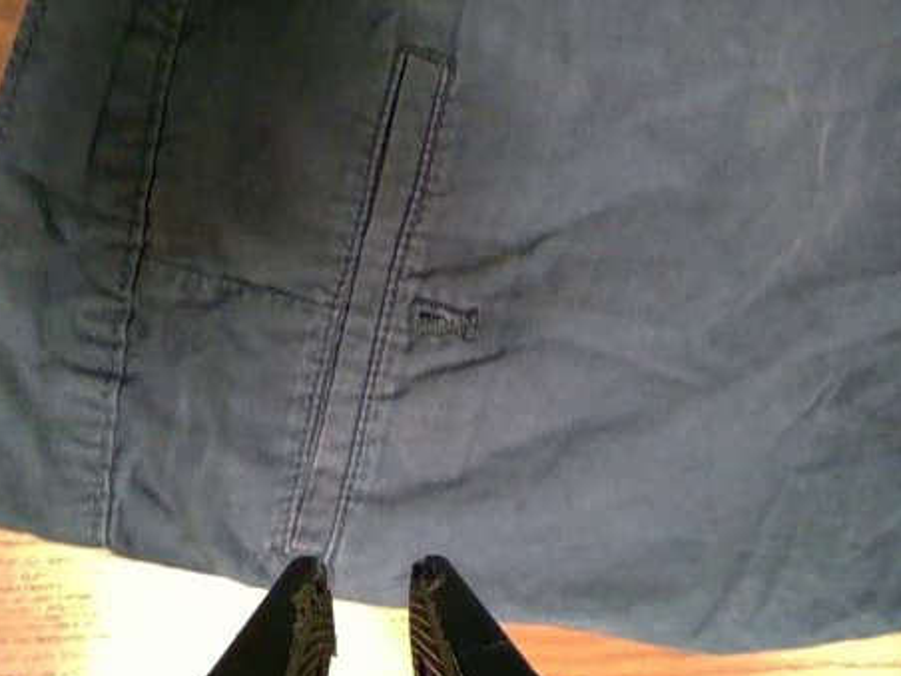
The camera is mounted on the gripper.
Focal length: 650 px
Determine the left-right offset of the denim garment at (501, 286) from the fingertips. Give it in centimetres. Close to 3.9cm to the right.
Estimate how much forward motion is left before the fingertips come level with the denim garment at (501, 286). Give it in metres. Around 0.108m forward.
